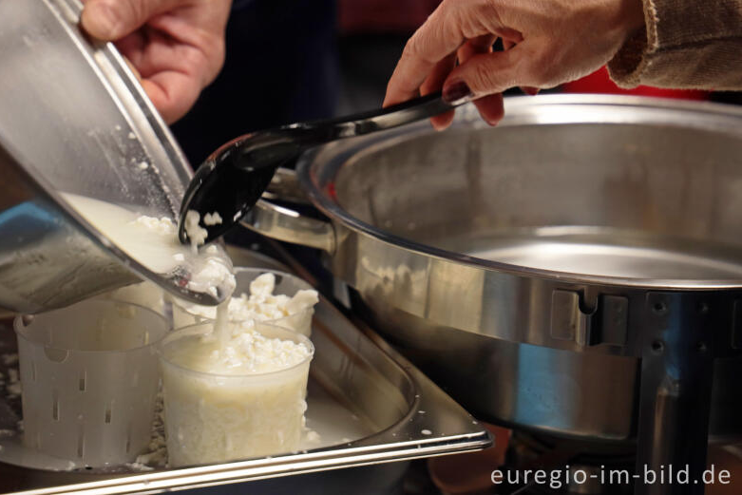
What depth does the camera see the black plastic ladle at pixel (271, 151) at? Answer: It's roughly 97.4 cm from the lens.
